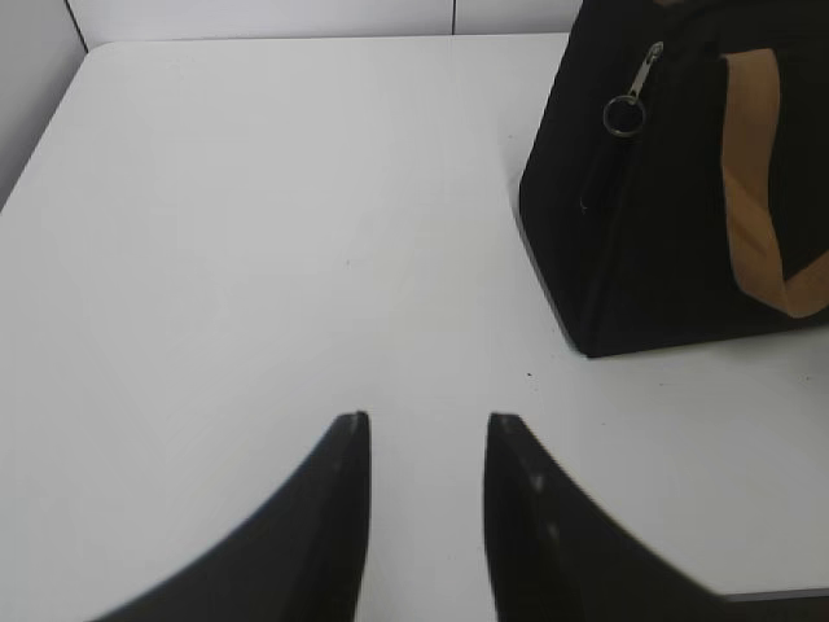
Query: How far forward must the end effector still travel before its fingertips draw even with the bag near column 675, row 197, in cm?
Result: 25.0 centimeters ahead.
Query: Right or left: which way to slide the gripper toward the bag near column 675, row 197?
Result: Right, judging by the image.
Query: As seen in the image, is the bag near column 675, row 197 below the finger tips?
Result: No.
